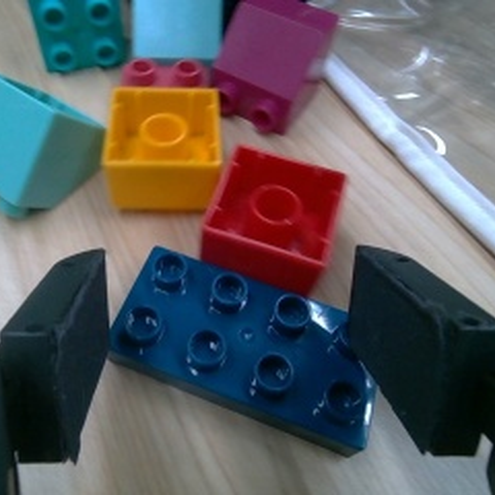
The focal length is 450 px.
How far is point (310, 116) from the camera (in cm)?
16.7
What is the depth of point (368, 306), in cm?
8.6
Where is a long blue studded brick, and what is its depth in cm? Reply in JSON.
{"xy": [227, 337], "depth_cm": 11.0}
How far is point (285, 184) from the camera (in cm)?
12.7
